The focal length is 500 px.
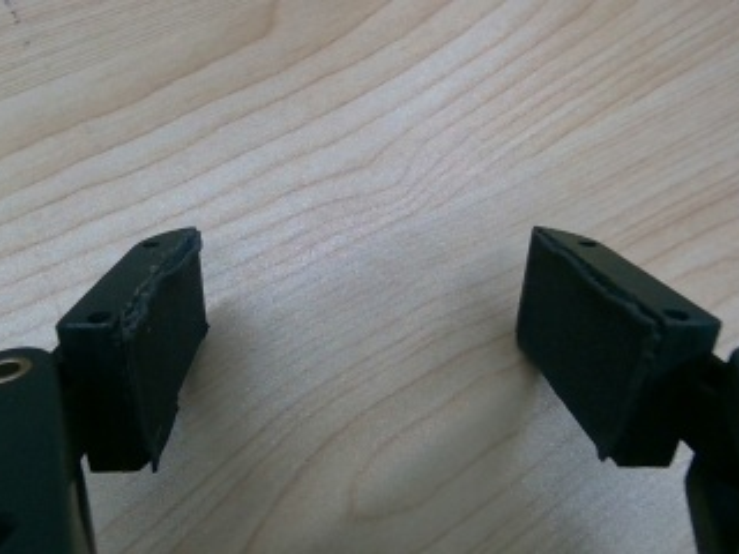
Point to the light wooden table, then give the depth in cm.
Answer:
(361,139), 12.7 cm

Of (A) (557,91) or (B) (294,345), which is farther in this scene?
(A) (557,91)

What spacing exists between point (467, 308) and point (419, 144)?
0.04 m

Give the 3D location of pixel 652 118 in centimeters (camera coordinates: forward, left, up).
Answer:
(13.8, -7.4, 4.2)

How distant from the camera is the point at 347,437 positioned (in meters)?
0.10

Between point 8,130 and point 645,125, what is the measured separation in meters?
0.16

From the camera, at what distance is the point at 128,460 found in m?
0.07

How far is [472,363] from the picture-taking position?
0.340 ft

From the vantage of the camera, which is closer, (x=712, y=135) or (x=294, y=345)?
(x=294, y=345)

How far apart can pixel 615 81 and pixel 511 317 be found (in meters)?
0.08

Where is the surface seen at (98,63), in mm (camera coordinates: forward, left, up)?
(131, 75, 59)

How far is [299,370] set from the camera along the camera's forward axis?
10.0 centimetres

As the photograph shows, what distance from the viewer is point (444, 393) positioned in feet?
0.33

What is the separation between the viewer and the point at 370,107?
0.433 ft

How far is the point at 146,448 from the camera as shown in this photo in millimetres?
67

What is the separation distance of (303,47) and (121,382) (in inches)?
4.35

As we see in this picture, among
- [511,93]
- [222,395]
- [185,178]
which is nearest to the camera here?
[222,395]

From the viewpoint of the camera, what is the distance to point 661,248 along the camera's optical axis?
0.12 m
